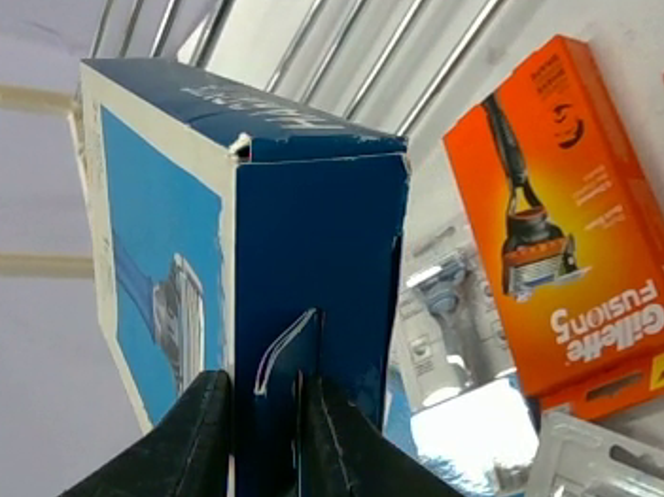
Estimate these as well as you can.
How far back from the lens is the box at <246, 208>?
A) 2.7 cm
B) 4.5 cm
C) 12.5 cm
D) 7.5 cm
C
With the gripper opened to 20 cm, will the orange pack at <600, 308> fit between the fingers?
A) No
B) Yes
B
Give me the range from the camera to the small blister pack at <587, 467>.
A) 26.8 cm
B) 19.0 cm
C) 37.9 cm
C
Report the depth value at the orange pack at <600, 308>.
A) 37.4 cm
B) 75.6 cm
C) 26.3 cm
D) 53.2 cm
A
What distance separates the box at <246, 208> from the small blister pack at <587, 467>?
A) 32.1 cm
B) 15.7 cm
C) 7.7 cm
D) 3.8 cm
A
